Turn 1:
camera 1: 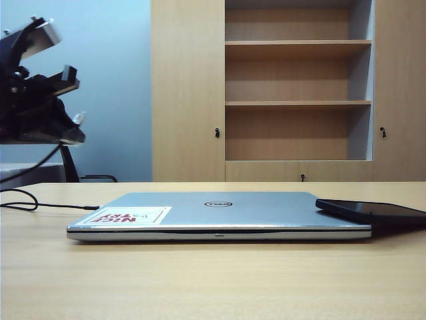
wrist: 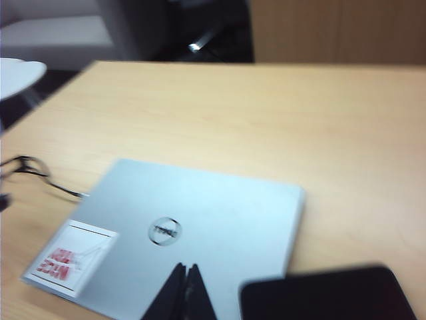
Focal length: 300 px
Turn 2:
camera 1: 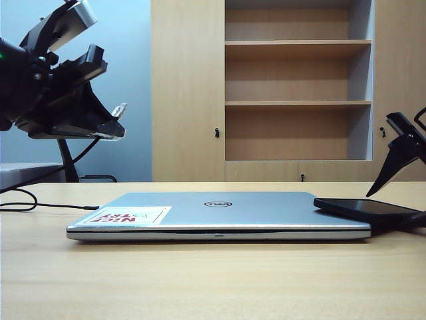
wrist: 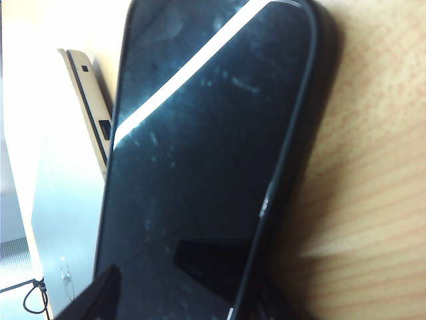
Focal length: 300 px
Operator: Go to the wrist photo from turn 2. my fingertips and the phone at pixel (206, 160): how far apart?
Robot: approximately 3.9 cm
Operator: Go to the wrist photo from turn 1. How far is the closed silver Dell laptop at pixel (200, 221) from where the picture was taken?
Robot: approximately 40.5 cm
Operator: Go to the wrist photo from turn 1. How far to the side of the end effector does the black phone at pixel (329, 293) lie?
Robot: 12.4 cm to the right
